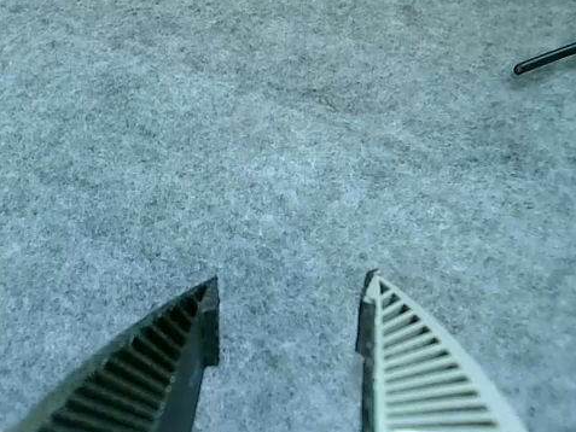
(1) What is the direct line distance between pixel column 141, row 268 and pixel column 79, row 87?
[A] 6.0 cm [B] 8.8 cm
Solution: B
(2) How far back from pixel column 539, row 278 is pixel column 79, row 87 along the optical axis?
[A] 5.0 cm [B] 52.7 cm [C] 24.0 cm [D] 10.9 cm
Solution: A
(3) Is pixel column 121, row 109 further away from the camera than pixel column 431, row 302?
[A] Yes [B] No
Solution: A
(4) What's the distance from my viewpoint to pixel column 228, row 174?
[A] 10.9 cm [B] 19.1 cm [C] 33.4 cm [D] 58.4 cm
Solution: B
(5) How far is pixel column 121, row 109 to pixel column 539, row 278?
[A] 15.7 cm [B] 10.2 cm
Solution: A
